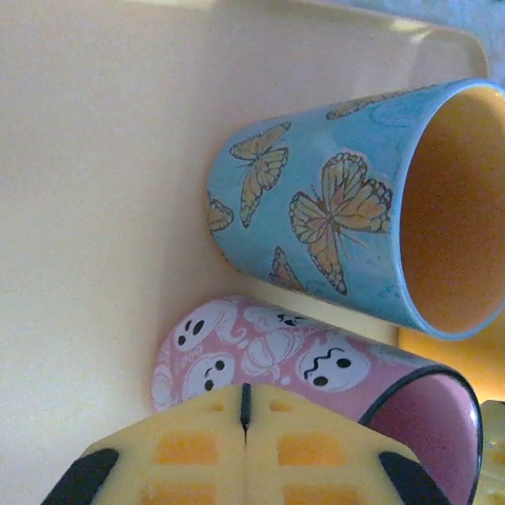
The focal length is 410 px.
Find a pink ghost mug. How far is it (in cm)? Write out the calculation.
Position in the image: (236, 339)
Endpoints: (165, 342), (481, 441)
Size in the image = sqrt((481 - 165)^2 + (441 - 342)^2) = 331 px
Real size: about 13.5 cm
Distance from the camera = focal length * real size / size in the image = 410 * 13.5 / 331 = 16.7 cm
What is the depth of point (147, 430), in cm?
7.0
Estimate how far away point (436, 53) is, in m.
0.291
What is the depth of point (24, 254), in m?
0.164
